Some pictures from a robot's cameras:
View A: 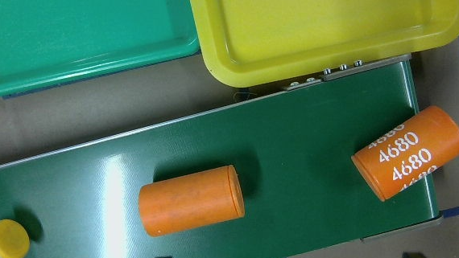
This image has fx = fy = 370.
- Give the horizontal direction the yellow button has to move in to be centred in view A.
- right
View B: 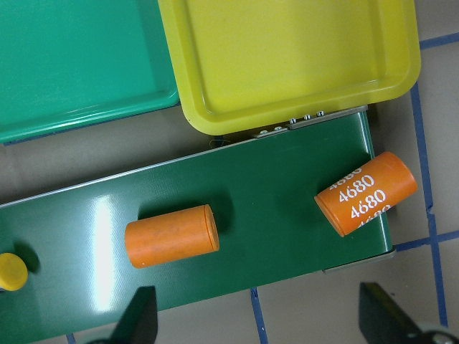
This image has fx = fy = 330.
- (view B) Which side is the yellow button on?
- left
